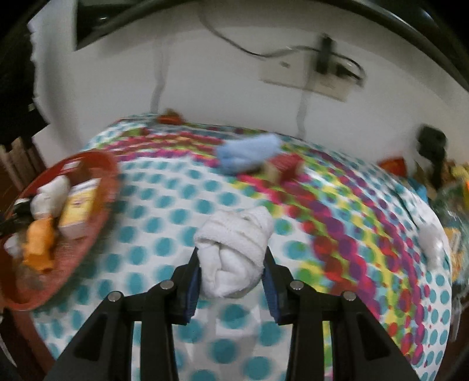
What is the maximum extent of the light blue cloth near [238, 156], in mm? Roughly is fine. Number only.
95

